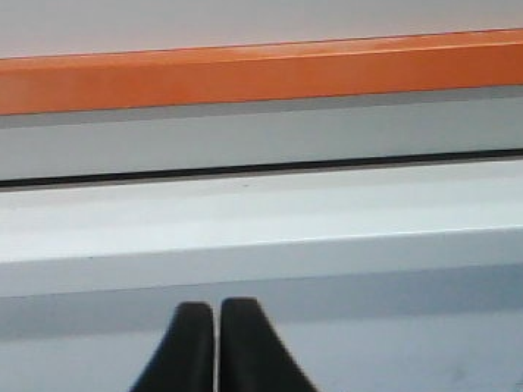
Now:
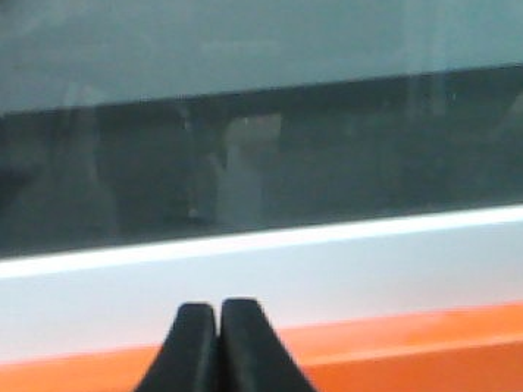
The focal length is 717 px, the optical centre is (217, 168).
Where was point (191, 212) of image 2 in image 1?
hidden
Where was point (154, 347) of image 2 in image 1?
[195, 45]
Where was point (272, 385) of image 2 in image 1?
on the gripper
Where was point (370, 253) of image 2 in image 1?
out of view
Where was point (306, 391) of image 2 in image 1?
on the gripper
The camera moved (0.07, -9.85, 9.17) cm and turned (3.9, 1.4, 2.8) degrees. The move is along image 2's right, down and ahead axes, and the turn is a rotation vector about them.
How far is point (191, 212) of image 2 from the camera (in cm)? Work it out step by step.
Same point in image 1: hidden, so can't triangulate
Estimated depth ≈ 59.5 cm
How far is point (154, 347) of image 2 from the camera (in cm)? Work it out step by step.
Same point in image 1: (195, 45)
Lens distortion: small
Corrected for the turn = (195, 45) rotated by (-3.9, -1.4, -2.8) degrees = (173, 96)
Shift in y = 96 - 347 = -251 px
Pixels from centre = 96 - 168 = -72 px
Depth = (focal length · move down - pixels from centre · move ahead) / shift = (717 · (-9.85) - (-72) · 9.17) / (-251) = (-7062.45 - (-660.24)) / (-251) = -6402.21 / (-251) = 25.5 cm
